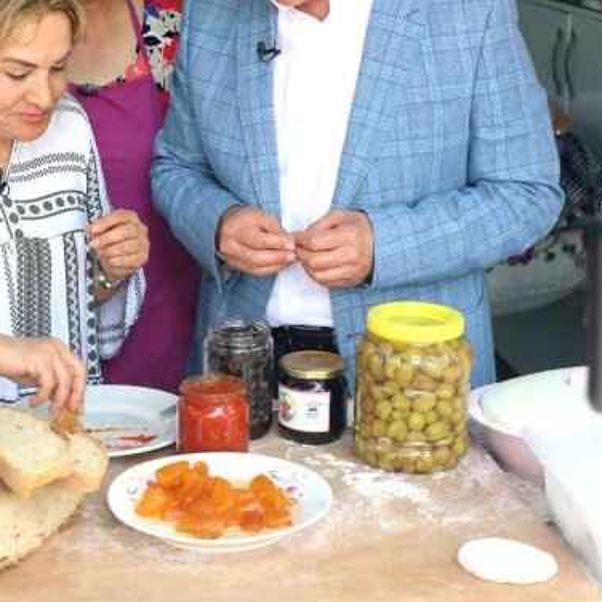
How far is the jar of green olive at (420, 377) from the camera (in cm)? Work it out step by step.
Endpoints: (413, 301), (413, 474)
True span ≈ 23.0 cm
Span in the image = 474 − 301 = 173 px
Focal length ≈ 1420 px
Distance from the camera = focal length × true span ÷ span in the image = 1420 × 23.0 ÷ 173 = 188.8 cm
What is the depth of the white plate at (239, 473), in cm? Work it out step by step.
Endpoints: (106, 502), (334, 502)
True span ≈ 29.0 cm
Span in the image = 334 − 106 = 228 px
Distance from the camera = focal length × true span ÷ span in the image = 1420 × 29.0 ÷ 228 = 180.6 cm
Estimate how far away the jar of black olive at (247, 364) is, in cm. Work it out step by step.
Endpoints: (250, 319), (250, 439)
True span ≈ 17.2 cm
Span in the image = 439 − 319 = 120 px
Distance from the camera = focal length × true span ÷ span in the image = 1420 × 17.2 ÷ 120 = 203.5 cm
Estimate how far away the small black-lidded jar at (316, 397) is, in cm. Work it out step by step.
Endpoints: (312, 350), (312, 444)
True span ≈ 13.2 cm
Span in the image = 444 − 350 = 94 px
Distance from the camera = focal length × true span ÷ span in the image = 1420 × 13.2 ÷ 94 = 199.4 cm
